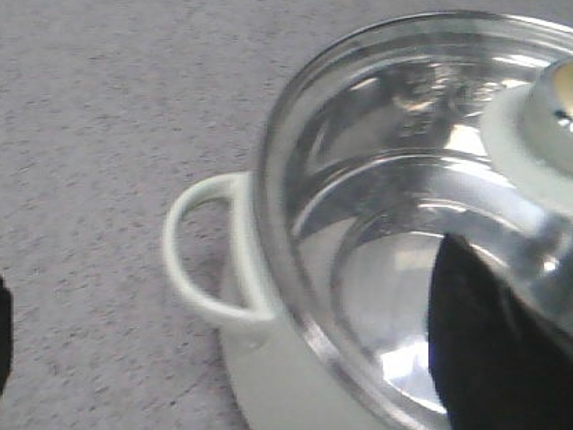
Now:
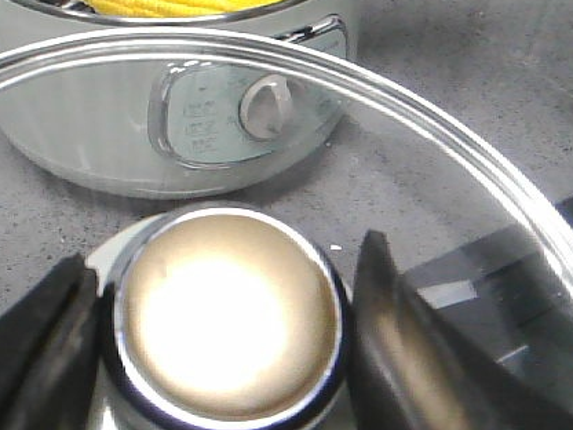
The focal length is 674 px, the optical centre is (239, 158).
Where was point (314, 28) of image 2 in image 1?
out of view
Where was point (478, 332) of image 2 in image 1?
out of view
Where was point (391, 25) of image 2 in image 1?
out of view
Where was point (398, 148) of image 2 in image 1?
out of view
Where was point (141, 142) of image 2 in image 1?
out of view
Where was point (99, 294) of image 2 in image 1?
on the gripper
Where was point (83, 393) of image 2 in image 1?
on the gripper
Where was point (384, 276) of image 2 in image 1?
on the gripper
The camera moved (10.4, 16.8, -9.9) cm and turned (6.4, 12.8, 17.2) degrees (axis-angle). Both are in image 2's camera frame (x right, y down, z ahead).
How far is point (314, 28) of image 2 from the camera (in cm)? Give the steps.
In image 1: out of view, so can't triangulate
Estimated depth ≈ 35.4 cm
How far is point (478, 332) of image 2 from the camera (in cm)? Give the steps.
In image 1: out of view, so can't triangulate
Estimated depth ≈ 37.1 cm
